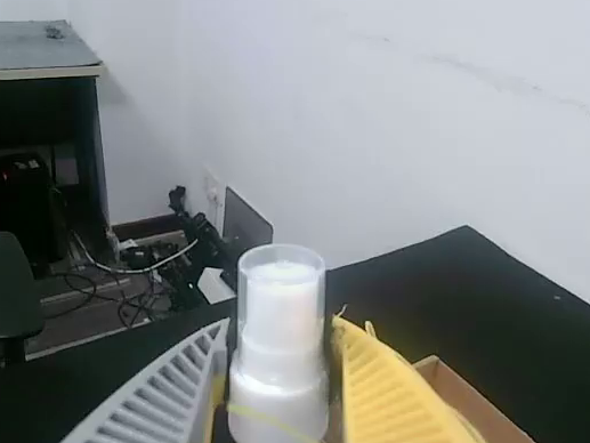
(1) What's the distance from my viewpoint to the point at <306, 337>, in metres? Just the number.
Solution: 0.118
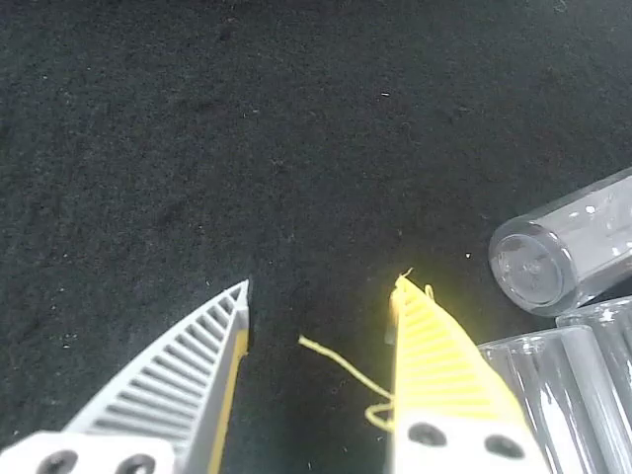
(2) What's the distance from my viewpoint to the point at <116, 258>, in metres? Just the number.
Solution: 0.172
